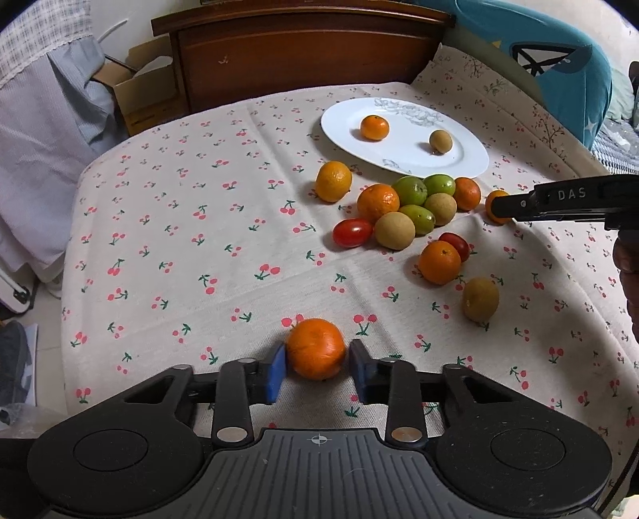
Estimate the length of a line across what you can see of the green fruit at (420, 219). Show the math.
Actual span ≈ 2.6 cm
Endpoints: (410, 204), (430, 232)
Span in the image = sqrt((430 - 410)^2 + (232 - 204)^2) = 34 px
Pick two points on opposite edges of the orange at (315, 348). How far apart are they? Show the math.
Actual span ≈ 3.2 cm
Endpoints: (310, 319), (321, 379)
Span in the image = sqrt((321 - 310)^2 + (379 - 319)^2) = 61 px
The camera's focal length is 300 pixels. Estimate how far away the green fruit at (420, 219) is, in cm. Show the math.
Depth = focal length * actual span / span in the image = 300 * 2.6 / 34 = 22.9 cm
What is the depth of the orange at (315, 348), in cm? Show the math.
Depth = focal length * actual span / span in the image = 300 * 3.2 / 61 = 15.7 cm
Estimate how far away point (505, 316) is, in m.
0.184
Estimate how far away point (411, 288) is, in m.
0.198
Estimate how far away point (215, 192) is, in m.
0.254
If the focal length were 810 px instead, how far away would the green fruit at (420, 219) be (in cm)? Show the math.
Depth = focal length * actual span / span in the image = 810 * 2.6 / 34 = 61.9 cm
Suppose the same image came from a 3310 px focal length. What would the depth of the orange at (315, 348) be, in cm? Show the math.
Depth = focal length * actual span / span in the image = 3310 * 3.2 / 61 = 173.6 cm
